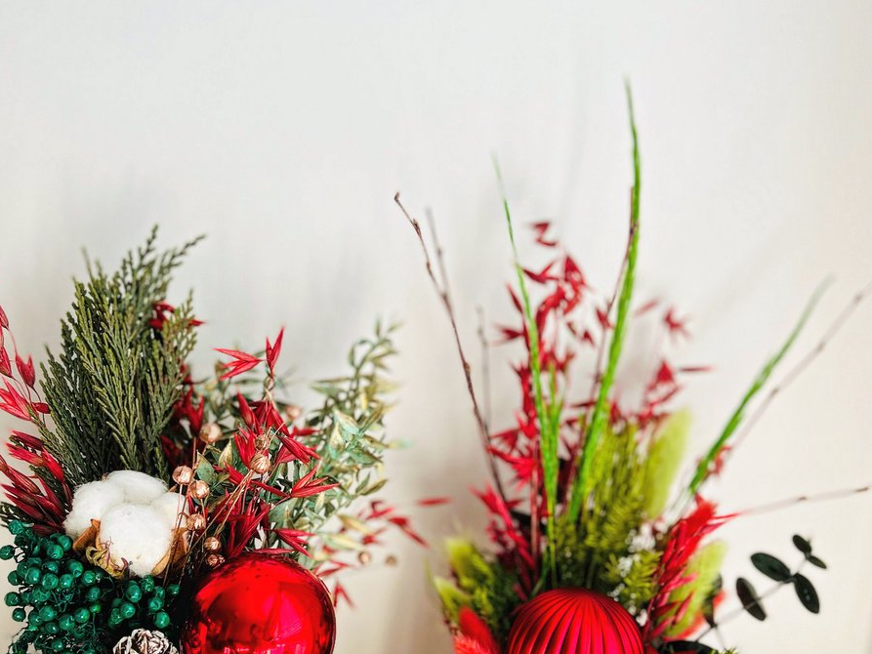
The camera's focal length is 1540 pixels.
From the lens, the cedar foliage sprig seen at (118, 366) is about 58.2 cm away.
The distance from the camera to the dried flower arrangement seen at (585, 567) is 64.8 cm.
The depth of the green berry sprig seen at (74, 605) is 55.9 cm.
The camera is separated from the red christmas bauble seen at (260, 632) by 55.0 cm.
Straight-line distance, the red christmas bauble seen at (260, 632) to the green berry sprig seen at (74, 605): 6.9 cm.
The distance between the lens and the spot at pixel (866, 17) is 71.1 cm.
